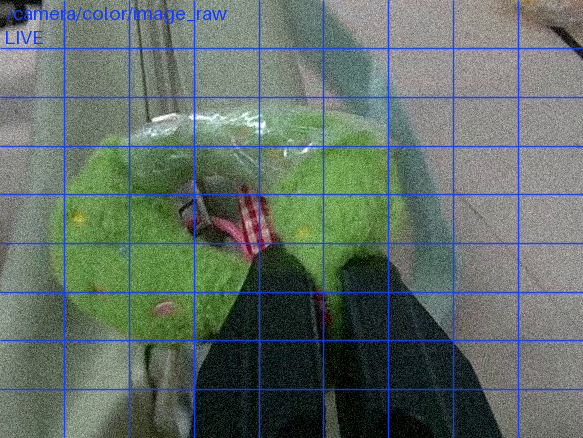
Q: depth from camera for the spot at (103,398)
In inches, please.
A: 4.1
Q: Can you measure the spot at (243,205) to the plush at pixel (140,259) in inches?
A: 0.9
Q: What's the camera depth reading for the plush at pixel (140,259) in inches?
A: 3.7
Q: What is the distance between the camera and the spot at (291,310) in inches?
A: 2.9
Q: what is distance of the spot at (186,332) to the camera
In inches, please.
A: 3.6
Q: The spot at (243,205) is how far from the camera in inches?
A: 4.2
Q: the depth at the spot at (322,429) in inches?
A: 2.5
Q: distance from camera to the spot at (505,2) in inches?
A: 19.2
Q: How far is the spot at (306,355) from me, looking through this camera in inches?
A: 2.6
